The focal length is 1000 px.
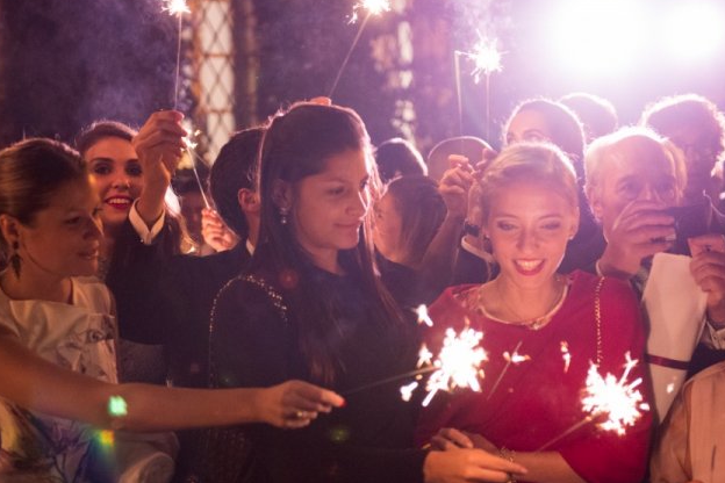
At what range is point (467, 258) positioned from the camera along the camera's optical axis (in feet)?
12.8

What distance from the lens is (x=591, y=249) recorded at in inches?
150

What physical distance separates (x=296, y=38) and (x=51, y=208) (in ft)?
24.7

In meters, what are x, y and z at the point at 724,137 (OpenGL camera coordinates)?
(1.67, 0.48, -4.63)

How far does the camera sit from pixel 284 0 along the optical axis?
32.8ft

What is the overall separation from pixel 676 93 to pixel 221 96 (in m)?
4.53

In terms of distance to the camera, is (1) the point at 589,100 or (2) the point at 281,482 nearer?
(2) the point at 281,482

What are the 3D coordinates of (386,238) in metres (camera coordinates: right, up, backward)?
(0.10, 0.01, -4.04)

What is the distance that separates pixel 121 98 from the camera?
9.20 m

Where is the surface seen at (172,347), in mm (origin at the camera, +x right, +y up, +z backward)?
(-626, -350, -3317)

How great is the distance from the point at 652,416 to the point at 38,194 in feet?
6.04

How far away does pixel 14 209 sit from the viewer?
281 centimetres

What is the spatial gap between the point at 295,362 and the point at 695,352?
1.30 metres

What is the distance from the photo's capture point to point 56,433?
271cm

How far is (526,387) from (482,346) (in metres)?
0.17

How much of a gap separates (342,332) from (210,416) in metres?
0.44

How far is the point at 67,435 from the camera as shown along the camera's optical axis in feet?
8.96

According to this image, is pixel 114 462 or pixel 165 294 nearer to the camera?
pixel 114 462

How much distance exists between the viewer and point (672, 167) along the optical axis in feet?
11.9

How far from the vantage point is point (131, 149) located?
4.22m

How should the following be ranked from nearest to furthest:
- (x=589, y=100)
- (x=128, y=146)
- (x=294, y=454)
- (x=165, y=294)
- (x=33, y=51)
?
1. (x=294, y=454)
2. (x=165, y=294)
3. (x=128, y=146)
4. (x=589, y=100)
5. (x=33, y=51)

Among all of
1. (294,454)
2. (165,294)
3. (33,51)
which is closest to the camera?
(294,454)

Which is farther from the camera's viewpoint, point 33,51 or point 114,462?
point 33,51
